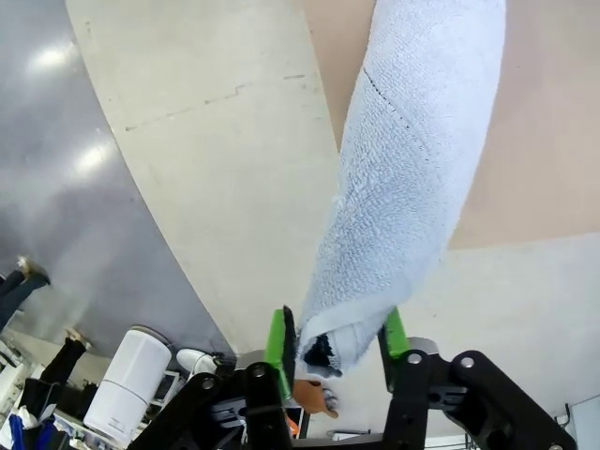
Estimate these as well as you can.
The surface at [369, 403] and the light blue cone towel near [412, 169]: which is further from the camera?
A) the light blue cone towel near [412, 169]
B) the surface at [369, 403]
B

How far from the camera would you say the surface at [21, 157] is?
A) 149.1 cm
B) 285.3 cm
A

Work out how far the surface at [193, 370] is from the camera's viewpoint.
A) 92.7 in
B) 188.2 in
A

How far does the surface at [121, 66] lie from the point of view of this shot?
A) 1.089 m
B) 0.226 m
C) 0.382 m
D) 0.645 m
A

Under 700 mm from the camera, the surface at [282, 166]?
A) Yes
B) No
B

